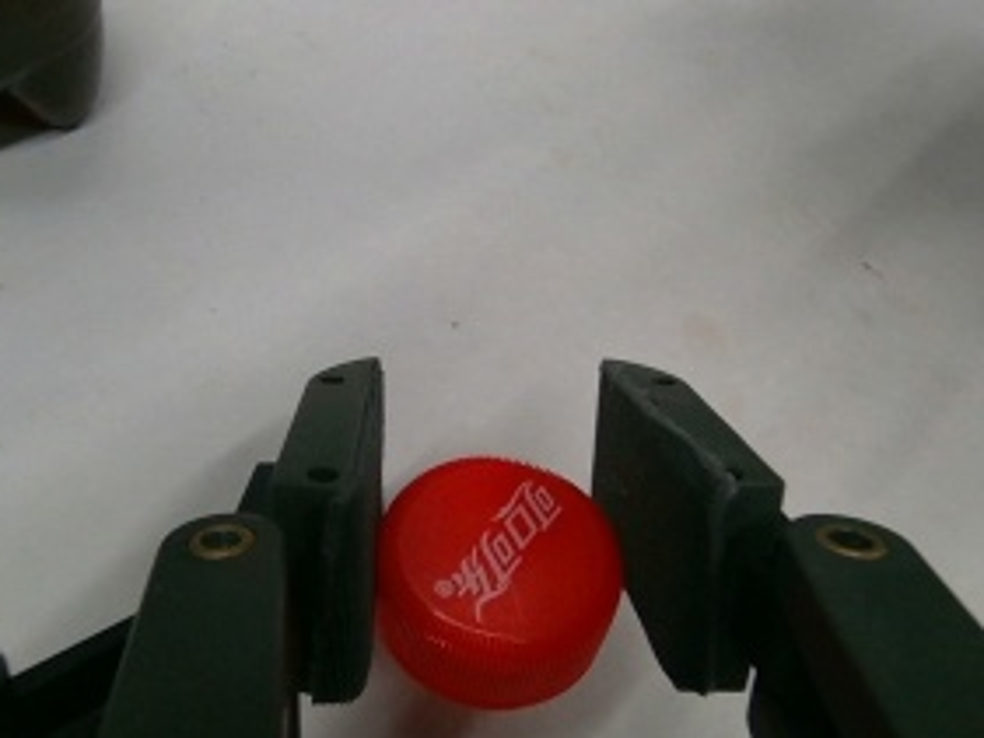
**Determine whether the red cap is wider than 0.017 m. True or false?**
true

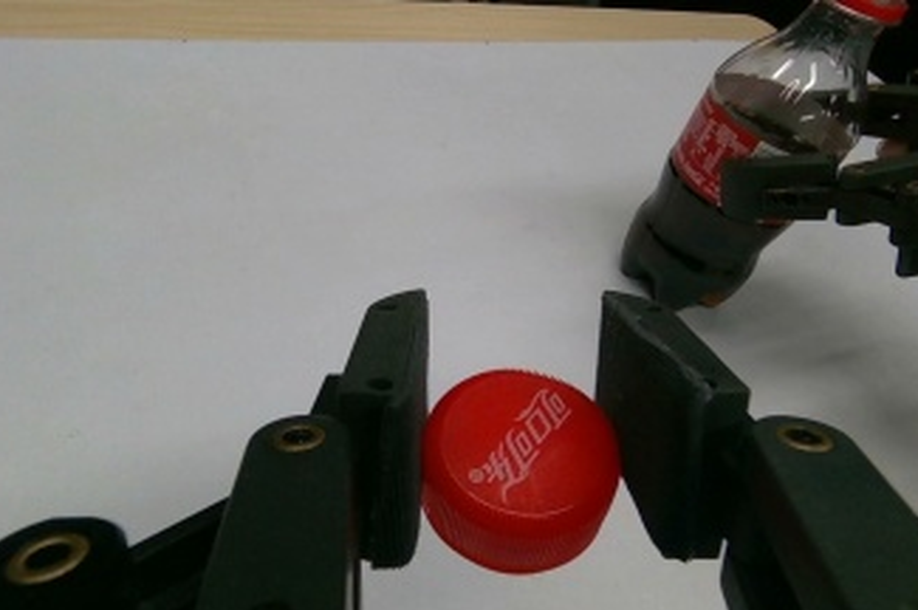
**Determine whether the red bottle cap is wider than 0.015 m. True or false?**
true

